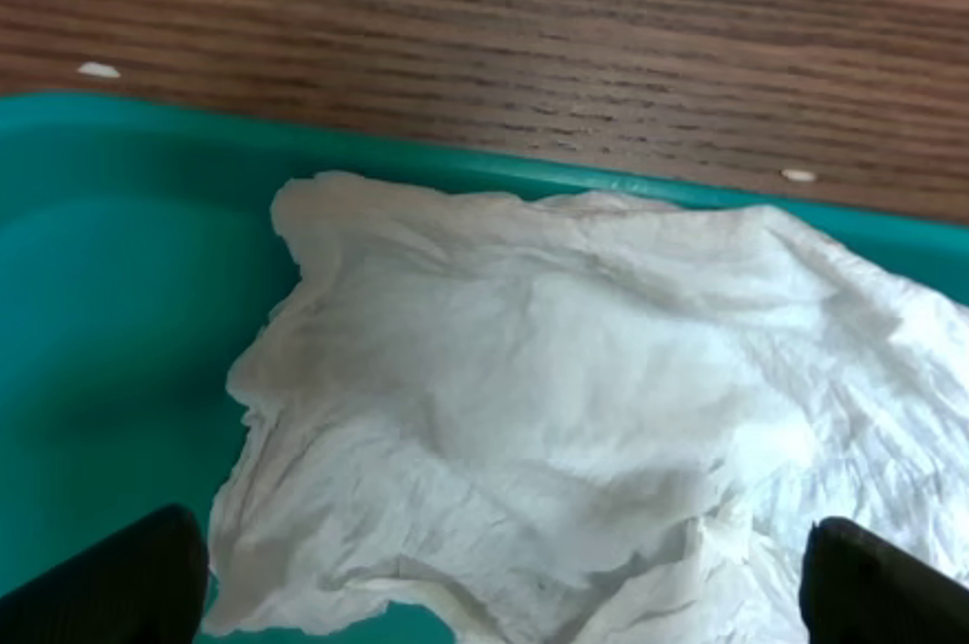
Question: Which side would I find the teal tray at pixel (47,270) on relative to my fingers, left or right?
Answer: Left.

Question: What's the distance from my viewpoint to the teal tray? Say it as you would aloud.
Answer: Five inches.

